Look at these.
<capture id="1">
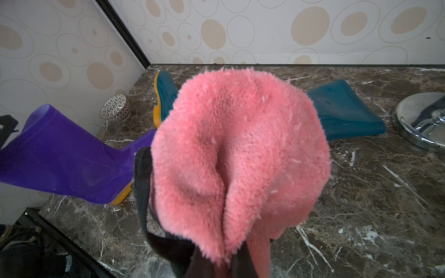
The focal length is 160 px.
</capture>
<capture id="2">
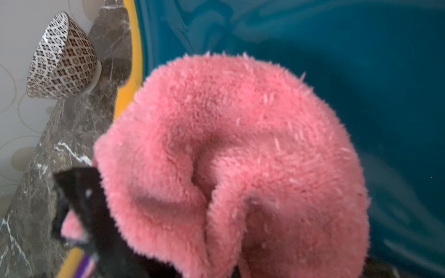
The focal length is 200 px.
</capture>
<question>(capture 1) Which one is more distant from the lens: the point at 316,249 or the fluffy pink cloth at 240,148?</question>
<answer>the point at 316,249</answer>
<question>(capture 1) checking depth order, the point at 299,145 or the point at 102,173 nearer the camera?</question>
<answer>the point at 299,145</answer>
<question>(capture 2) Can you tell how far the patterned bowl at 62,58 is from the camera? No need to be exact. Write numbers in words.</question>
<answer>eight inches</answer>
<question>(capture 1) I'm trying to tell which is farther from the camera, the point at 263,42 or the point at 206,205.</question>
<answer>the point at 263,42</answer>
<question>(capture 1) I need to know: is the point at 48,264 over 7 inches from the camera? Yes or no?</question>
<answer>yes</answer>
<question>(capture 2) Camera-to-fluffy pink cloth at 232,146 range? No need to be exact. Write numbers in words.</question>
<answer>three inches</answer>
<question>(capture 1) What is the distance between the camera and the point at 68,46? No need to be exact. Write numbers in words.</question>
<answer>twenty-three inches</answer>
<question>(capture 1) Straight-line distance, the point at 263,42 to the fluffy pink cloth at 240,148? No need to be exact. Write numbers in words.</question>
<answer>twenty-four inches</answer>
